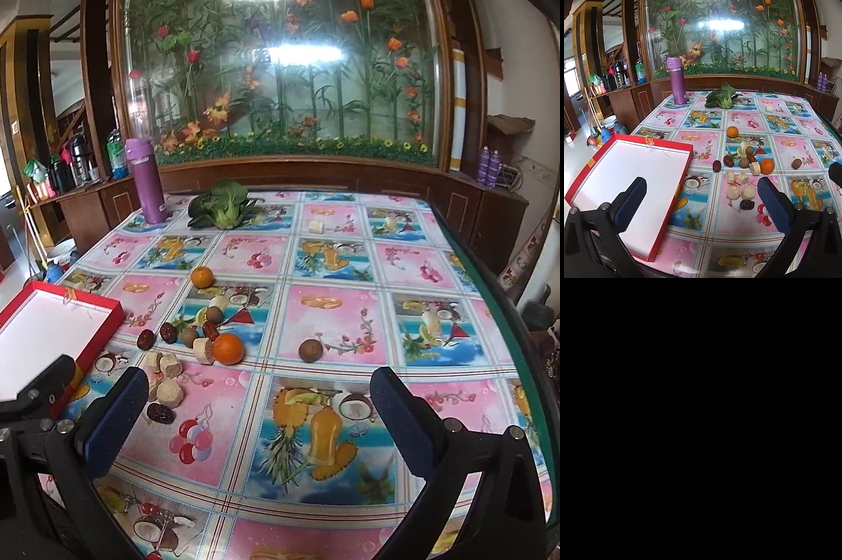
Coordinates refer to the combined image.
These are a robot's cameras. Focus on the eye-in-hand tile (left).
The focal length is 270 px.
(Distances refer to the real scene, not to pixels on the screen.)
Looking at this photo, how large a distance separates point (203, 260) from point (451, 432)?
1.421 feet

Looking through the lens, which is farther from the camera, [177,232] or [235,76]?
[235,76]

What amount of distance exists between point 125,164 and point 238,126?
0.722 meters

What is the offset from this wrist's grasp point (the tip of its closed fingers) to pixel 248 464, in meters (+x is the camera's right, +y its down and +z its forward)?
(-0.015, 0.112, 0.054)

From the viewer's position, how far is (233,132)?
50.19 inches

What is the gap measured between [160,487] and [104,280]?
1.251 feet

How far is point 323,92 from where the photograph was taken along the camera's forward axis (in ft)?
3.653

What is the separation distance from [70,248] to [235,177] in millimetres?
1342

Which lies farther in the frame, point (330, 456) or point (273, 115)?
point (273, 115)

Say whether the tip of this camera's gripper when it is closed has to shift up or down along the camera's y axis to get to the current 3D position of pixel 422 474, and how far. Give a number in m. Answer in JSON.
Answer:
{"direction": "down", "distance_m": 0.016}

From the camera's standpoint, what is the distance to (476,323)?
301 millimetres

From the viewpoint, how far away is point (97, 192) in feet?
4.039

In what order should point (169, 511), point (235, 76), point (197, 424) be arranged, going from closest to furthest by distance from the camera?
point (169, 511) → point (197, 424) → point (235, 76)

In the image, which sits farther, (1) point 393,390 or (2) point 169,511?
(2) point 169,511

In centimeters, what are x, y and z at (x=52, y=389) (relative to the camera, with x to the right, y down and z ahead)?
(-12.3, 5.8, 9.5)

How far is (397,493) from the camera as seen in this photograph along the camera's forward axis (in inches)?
5.86

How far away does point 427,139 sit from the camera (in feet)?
3.789

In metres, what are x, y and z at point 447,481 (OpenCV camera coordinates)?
(0.044, 0.050, 0.042)

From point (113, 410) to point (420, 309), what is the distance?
1.190ft

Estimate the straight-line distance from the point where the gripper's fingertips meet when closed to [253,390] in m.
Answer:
0.136

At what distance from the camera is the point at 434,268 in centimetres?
41.0

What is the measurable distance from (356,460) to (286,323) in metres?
0.180

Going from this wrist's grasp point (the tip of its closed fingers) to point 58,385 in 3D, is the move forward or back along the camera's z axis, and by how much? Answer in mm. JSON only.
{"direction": "back", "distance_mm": 27}

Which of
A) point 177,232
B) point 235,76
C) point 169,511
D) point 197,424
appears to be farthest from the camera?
point 235,76

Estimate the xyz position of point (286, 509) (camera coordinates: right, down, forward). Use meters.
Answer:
(0.009, 0.175, 0.147)

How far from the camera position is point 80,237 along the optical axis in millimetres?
1445

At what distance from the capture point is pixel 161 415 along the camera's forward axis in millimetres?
206
